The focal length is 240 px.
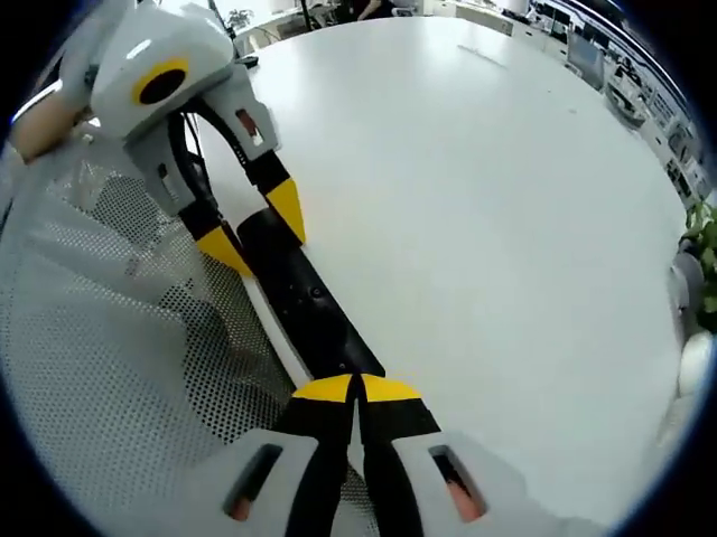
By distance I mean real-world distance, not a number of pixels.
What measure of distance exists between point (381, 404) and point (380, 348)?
66 mm

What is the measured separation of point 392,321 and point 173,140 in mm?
177

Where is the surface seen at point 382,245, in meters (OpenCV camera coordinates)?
(0.019, -0.016, 0.166)

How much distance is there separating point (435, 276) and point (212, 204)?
0.502 feet

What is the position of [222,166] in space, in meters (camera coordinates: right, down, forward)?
(-0.154, -0.119, 0.226)

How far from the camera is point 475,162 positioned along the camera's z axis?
0.185m

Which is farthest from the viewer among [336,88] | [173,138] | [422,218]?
[336,88]

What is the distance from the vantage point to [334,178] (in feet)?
0.636

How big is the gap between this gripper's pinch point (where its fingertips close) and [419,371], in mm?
31

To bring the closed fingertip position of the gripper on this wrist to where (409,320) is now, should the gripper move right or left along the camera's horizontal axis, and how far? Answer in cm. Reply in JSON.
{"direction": "right", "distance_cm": 2.3}

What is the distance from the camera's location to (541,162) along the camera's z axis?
17.9 centimetres

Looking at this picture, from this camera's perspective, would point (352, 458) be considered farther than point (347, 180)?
No

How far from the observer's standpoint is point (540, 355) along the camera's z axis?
0.122 m

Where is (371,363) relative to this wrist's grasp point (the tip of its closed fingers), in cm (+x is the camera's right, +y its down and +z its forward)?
(-0.2, 0.0, 0.1)

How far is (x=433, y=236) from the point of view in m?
0.164

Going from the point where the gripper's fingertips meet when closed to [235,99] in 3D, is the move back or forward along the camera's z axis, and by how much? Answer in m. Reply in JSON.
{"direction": "back", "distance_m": 0.032}

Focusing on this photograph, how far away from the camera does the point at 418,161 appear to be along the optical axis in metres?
0.191

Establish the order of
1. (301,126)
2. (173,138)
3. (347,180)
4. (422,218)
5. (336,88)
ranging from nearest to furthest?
(173,138) → (422,218) → (347,180) → (301,126) → (336,88)

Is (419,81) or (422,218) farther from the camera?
(419,81)

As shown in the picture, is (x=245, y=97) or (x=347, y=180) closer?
(x=245, y=97)

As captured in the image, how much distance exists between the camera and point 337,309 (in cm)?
14.3

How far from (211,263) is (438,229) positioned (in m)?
0.189

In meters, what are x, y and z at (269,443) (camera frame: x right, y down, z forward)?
(-0.024, 0.049, 0.050)

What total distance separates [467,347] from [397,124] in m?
0.219

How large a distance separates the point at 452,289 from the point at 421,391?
0.070m

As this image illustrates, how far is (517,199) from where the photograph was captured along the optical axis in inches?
6.57

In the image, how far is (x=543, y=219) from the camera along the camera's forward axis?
15.7cm
